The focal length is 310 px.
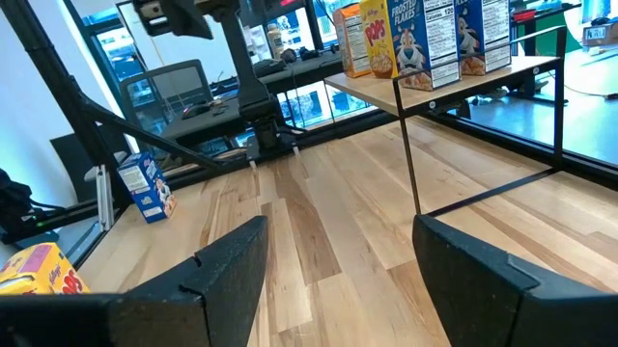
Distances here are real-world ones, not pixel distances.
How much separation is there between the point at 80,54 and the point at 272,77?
9.600 ft

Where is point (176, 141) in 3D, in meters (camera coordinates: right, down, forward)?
(-0.473, -0.111, 1.058)

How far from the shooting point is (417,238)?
101mm

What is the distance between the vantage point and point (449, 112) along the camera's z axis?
695 mm

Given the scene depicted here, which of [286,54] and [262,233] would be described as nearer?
[262,233]

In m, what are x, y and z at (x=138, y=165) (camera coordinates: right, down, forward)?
(-0.320, -0.016, 0.561)

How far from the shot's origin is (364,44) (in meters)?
0.574

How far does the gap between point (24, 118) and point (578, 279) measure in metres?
4.044

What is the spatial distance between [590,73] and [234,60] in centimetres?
398.4

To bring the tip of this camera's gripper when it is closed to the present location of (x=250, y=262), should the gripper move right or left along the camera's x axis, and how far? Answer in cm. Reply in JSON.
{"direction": "left", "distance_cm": 2.8}

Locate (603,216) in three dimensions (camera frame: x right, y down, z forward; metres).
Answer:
(0.299, 0.044, 0.323)

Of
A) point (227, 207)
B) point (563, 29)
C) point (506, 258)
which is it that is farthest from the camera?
point (227, 207)

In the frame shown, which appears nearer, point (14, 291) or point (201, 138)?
point (14, 291)

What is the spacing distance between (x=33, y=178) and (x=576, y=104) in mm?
4870

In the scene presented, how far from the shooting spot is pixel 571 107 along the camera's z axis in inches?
104.31

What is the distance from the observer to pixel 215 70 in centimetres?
295.1

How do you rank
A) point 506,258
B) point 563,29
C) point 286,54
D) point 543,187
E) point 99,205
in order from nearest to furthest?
1. point 506,258
2. point 563,29
3. point 543,187
4. point 99,205
5. point 286,54

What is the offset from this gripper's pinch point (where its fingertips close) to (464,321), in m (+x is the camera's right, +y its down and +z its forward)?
(0.026, 0.017, -0.034)

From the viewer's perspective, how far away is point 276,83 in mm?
1101

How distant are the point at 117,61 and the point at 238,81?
3.183 m

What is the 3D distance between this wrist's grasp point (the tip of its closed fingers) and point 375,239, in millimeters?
293

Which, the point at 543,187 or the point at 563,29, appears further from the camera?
the point at 543,187

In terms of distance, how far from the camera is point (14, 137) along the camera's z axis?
2.784m

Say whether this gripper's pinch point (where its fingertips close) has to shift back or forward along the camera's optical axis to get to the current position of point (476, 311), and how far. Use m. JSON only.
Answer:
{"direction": "back", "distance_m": 0.039}

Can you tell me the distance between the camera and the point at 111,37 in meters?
3.046

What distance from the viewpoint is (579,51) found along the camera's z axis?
3785mm

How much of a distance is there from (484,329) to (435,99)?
311 millimetres
